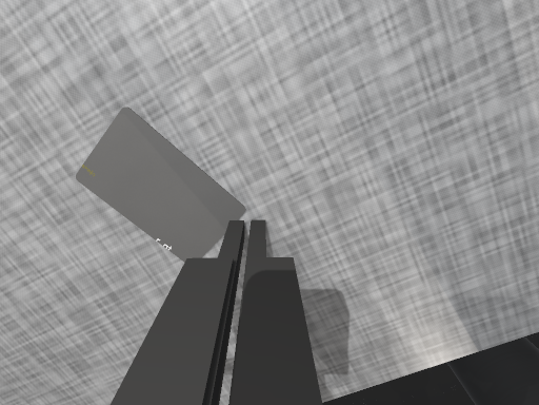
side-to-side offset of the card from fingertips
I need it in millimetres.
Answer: left 51 millimeters
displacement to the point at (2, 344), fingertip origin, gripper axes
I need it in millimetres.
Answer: left 181 millimeters; down 94 millimeters; forward 9 millimeters
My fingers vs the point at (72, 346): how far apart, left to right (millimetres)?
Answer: left 130 millimeters
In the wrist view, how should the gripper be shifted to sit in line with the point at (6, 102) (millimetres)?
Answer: left 127 millimeters; up 70 millimeters
